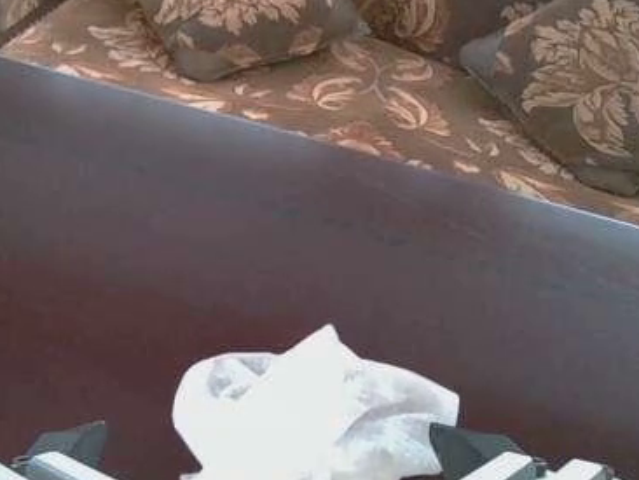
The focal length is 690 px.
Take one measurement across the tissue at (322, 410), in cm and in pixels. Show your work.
Actual size ~ 12.3 cm
Edge pixels: (173, 410), (460, 410)
Size in pixels = 460 - 173 = 287 px
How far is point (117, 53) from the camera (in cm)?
115.7
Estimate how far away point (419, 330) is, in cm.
33.7
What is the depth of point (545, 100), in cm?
108.4
